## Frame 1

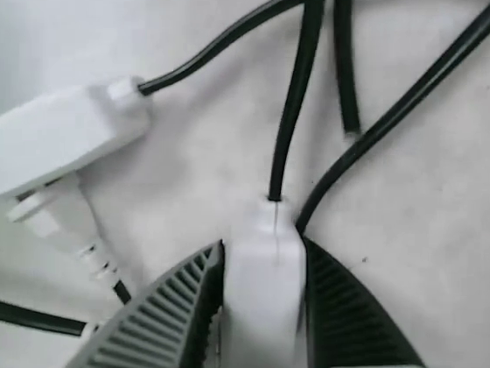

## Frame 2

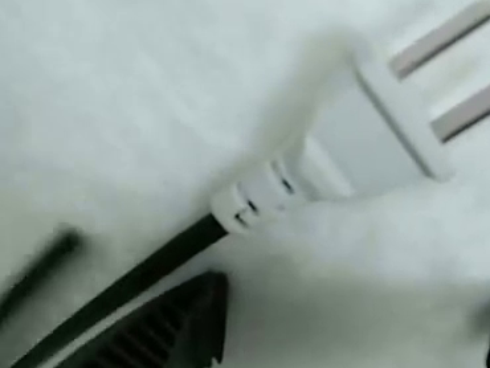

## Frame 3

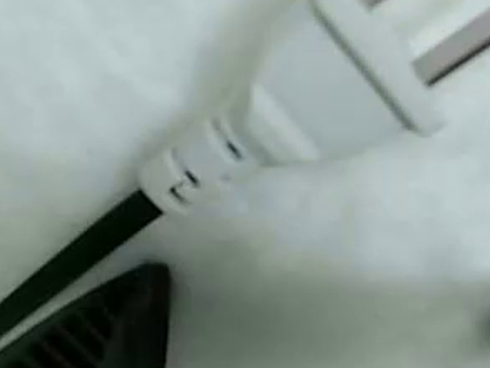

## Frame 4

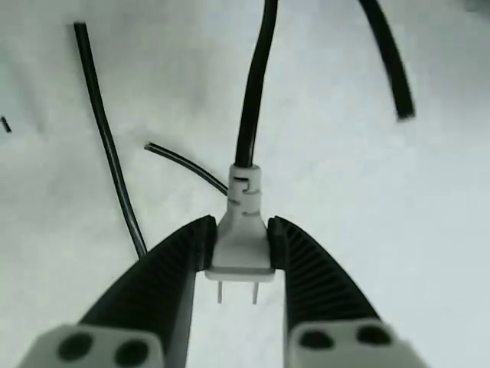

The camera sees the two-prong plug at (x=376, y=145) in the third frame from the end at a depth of 9.1 cm.
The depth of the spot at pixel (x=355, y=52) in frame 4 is 21.0 cm.
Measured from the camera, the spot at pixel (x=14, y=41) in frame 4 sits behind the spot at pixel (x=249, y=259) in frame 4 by 3.3 cm.
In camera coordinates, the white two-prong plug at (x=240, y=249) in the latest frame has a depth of 12.1 cm.
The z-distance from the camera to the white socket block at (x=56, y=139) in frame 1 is 9.6 cm.
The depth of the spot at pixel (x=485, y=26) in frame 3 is 9.6 cm.
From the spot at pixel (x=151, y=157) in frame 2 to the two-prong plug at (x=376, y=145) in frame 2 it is 3.8 cm.
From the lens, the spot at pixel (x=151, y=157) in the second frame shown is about 10.4 cm away.
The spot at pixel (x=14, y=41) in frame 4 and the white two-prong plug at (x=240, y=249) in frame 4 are 13.6 cm apart.
